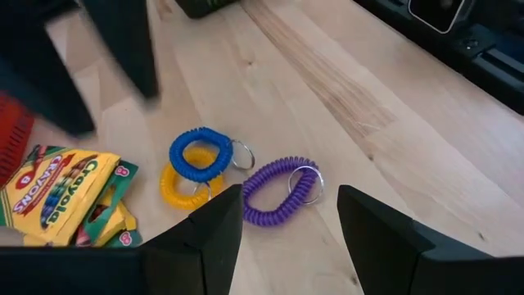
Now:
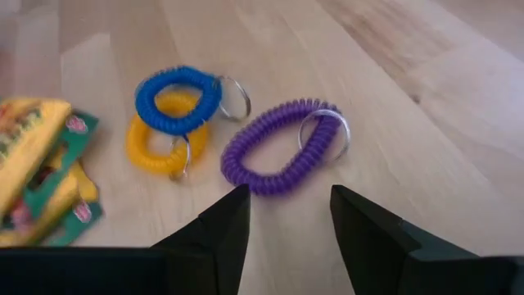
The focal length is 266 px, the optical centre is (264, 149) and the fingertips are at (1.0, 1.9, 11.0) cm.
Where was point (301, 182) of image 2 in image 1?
[290, 217]
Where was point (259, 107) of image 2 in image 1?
[260, 162]
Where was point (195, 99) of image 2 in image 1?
[214, 154]
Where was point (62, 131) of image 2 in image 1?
[111, 177]
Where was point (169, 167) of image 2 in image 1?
[194, 205]
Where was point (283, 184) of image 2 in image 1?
[278, 218]
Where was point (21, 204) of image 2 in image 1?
[82, 233]
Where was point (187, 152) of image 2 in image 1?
[209, 194]
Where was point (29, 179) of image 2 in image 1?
[87, 213]
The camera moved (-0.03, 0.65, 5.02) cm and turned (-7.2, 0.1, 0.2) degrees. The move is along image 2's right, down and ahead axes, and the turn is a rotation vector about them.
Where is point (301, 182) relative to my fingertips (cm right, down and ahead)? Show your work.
Match in image 1: (290, 217)
Lens distortion: small
Without the rotation = (290, 217) rotated by (7.2, -0.1, -0.2) degrees = (289, 182)
Parallax in x = 289 - 301 = -12 px
Pixels from centre = 289 - 264 = 25 px
Depth = (focal length · move right - pixels from centre · move ahead) / parallax = (266 · (-0.03) - 25 · 5.02) / (-12) = (-7.98 - 125.5) / (-12) = -133.48 / (-12) = 11.1 cm
Right of the camera = (x - centre x) · depth / focal length = (301 - 264) · 11.1 / 266 = 1.5 cm
Down from the camera = (y - centre y) · depth / focal length = (182 - 149) · 11.1 / 266 = 1.4 cm
From the fingertips = (right, down, depth) - fingertips = (1.5, 1.4, 11.1) - (1.0, 1.9, 11.0) = (0.5, -0.5, 0.1) cm
Would closing now pinch that exact spot? yes
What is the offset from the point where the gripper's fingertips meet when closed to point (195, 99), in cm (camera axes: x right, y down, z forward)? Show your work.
Match in image 1: (214, 154)
Lens distortion: small
Without the rotation = (214, 154) rotated by (7.2, -0.1, -0.2) degrees = (213, 121)
Parallax in y = 121 - 99 = 22 px
Pixels from centre = 121 - 149 = -28 px
Depth = (focal length · move down - pixels from centre · move ahead) / parallax = (266 · 0.65 - (-28) · 5.02) / 22 = (172.9 - (-140.56)) / 22 = 313.46 / 22 = 14.2 cm
Right of the camera = (x - centre x) · depth / focal length = (195 - 264) · 14.2 / 266 = -3.7 cm
Down from the camera = (y - centre y) · depth / focal length = (99 - 149) · 14.2 / 266 = -2.7 cm
From the fingertips = (right, down, depth) - fingertips = (-3.7, -2.7, 14.2) - (1.0, 1.9, 11.0) = (-4.7, -4.6, 3.2) cm
Would closing now pinch that exact spot? no
